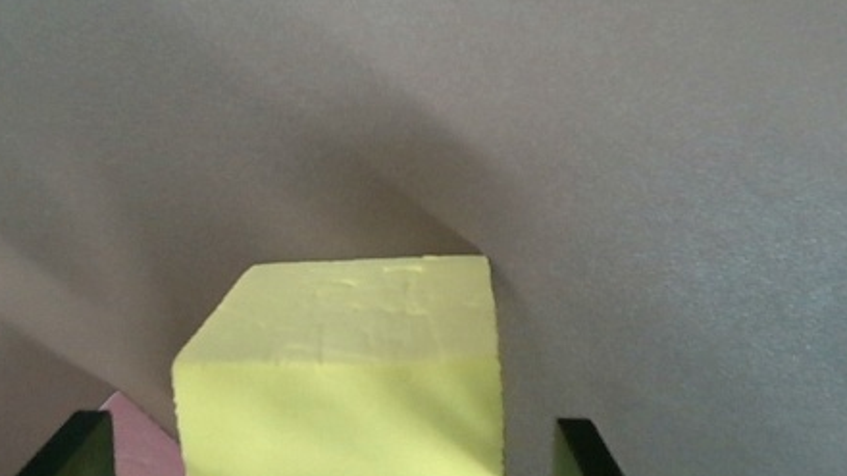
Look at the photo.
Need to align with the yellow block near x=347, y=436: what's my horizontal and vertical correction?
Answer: 0.4 cm right / 1.4 cm up
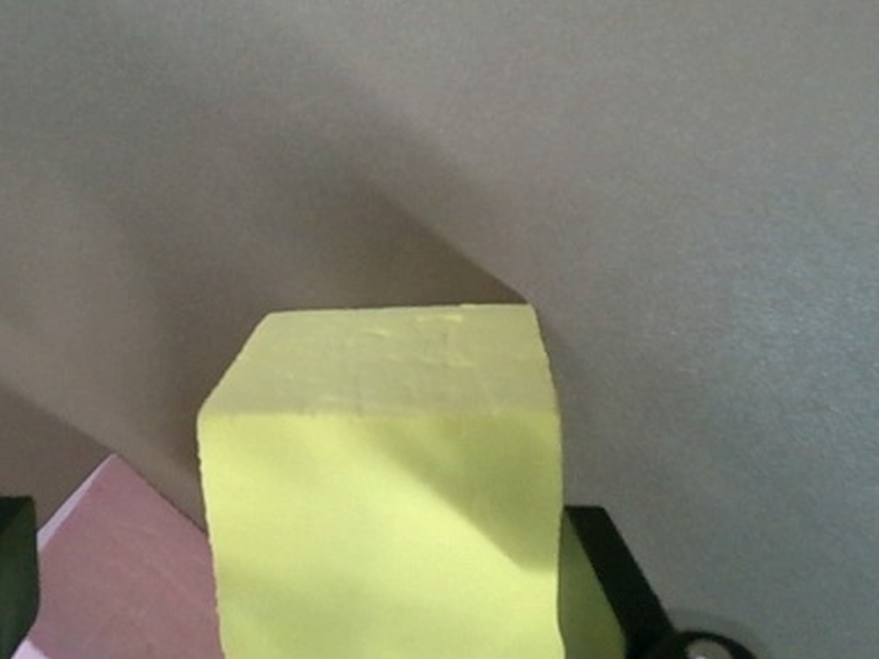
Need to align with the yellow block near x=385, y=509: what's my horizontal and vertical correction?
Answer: 1.6 cm right / 1.2 cm up
